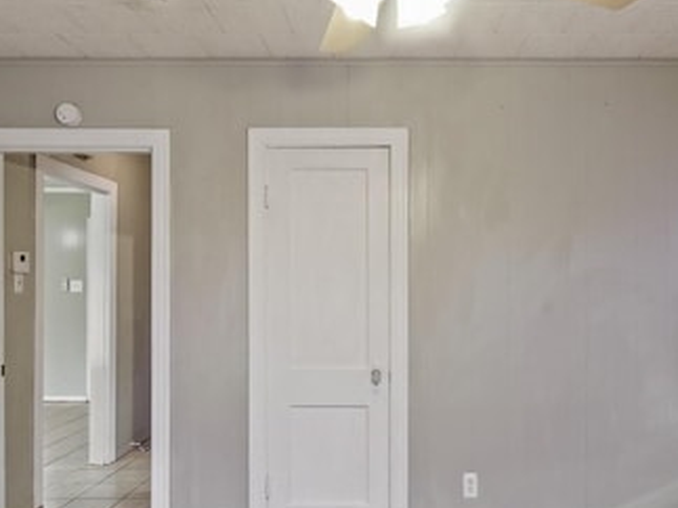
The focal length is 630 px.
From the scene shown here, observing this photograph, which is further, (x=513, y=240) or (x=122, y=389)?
(x=122, y=389)

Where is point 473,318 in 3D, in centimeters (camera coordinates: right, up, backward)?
(67, -32, -300)

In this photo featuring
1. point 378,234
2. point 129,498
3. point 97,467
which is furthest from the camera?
point 97,467

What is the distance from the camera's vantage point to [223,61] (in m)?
3.17

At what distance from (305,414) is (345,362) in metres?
0.33

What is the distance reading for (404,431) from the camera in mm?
2995

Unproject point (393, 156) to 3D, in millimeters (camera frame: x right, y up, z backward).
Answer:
(279, 471, -3054)

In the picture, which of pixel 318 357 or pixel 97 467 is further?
pixel 97 467

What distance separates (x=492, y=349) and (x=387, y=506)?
3.05ft

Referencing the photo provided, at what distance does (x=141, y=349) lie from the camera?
5303mm

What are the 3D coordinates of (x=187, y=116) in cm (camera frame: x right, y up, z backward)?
(-72, 66, -318)

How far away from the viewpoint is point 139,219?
5.23 metres

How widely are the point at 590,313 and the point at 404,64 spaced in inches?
60.1

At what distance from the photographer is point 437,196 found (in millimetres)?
3046

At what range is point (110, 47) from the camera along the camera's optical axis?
304 cm

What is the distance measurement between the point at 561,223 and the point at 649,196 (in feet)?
1.50

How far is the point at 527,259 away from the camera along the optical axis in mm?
2986

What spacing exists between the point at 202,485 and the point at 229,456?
0.19m

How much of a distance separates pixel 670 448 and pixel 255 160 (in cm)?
247

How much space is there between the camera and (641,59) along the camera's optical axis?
9.68 feet

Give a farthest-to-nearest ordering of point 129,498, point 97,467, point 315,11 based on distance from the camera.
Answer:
point 97,467, point 129,498, point 315,11

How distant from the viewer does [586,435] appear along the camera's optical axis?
9.59ft
